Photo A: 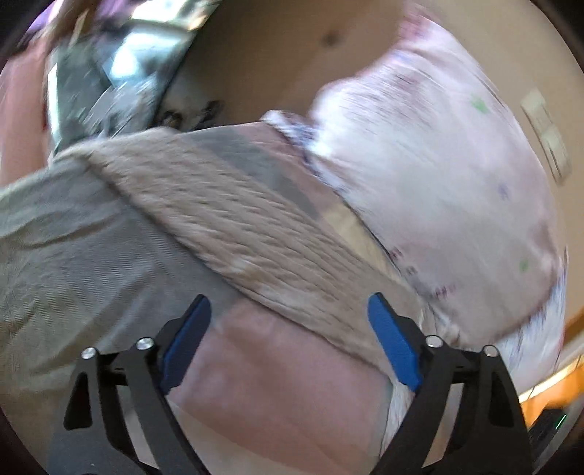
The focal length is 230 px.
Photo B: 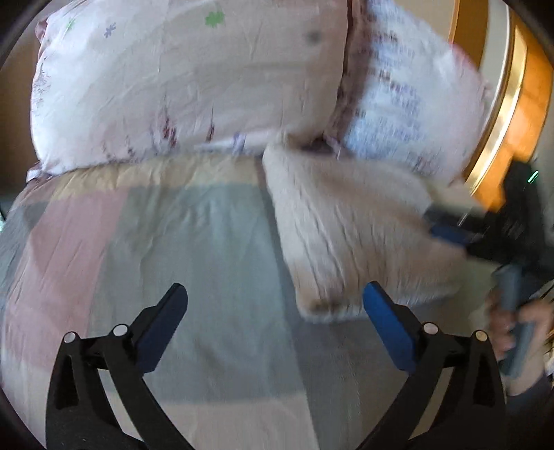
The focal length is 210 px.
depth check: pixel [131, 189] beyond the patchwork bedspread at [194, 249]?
Yep
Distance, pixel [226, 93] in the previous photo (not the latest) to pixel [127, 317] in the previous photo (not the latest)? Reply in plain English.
roughly 0.628 m
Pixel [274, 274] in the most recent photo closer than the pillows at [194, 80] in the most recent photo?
Yep
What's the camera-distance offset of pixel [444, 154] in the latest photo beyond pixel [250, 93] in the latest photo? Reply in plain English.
Pixel [444, 154] in the latest photo is 0.081 m farther back.
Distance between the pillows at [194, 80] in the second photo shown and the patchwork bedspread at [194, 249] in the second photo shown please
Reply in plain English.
About 0.216 m apart.
